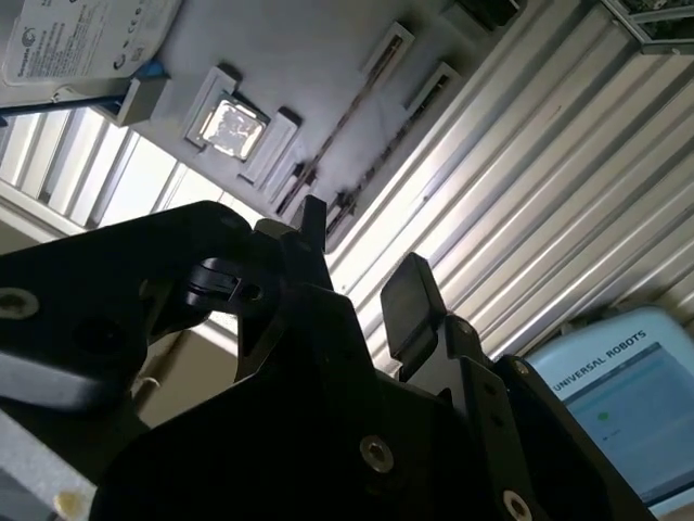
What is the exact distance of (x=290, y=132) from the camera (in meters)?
0.284

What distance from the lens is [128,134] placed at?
1.011 ft

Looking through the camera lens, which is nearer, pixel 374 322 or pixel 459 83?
pixel 459 83

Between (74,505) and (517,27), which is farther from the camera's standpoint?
(517,27)

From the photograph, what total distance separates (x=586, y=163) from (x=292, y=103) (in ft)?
0.679

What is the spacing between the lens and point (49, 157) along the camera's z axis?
32.1cm

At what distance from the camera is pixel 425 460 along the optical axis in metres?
0.073

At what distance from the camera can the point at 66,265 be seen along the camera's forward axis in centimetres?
7.3

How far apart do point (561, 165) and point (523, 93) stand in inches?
2.29

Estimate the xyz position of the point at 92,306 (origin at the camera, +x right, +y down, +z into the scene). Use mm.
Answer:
(-41, 8, 69)

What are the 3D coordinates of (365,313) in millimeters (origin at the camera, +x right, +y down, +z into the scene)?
(17, 45, 363)

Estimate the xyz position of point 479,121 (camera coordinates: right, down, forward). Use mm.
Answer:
(90, -94, 289)

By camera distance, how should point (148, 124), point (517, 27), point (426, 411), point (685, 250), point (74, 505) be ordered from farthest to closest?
1. point (685, 250)
2. point (148, 124)
3. point (517, 27)
4. point (426, 411)
5. point (74, 505)

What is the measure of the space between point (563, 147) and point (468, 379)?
0.259 meters

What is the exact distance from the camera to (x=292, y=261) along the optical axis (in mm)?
106

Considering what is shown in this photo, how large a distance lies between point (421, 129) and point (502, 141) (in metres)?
0.058

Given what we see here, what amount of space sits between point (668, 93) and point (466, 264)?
0.171 m

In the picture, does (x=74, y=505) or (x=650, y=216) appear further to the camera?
(x=650, y=216)

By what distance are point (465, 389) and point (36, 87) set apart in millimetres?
223

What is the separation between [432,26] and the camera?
25.9cm

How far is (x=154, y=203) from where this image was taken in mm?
331

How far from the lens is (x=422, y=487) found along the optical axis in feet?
0.218

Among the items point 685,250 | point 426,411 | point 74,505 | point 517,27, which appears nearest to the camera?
point 74,505
